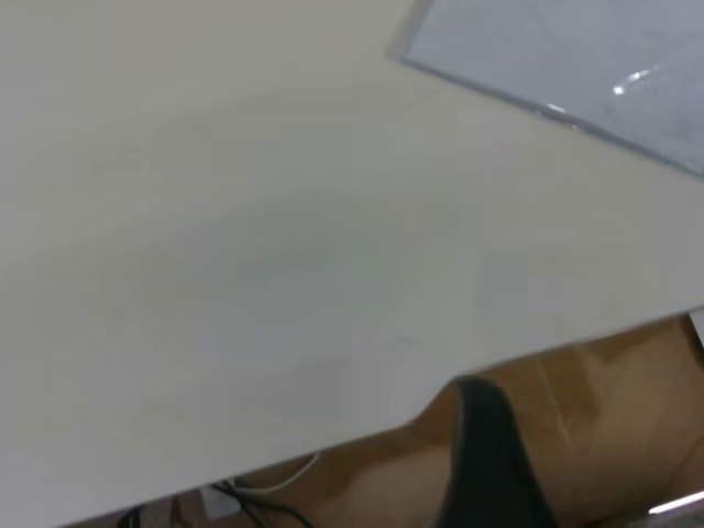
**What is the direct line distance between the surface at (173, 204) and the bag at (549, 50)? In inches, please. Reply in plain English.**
Approximately 12.6 inches.

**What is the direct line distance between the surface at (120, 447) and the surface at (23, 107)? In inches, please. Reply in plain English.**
Approximately 10.6 inches.

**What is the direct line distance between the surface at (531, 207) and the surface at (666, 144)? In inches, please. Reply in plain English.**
Approximately 4.7 inches.

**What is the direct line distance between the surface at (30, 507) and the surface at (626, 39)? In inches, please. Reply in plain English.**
Approximately 21.9 inches.

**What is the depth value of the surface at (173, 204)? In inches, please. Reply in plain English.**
Depth: 19.6 inches.

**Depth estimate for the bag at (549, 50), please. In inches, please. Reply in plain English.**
Estimated at 21.5 inches.

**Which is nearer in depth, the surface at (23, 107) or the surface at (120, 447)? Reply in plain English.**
The closer one is the surface at (120, 447).

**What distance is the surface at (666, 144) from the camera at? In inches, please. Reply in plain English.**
Somewhere near 20.5 inches.

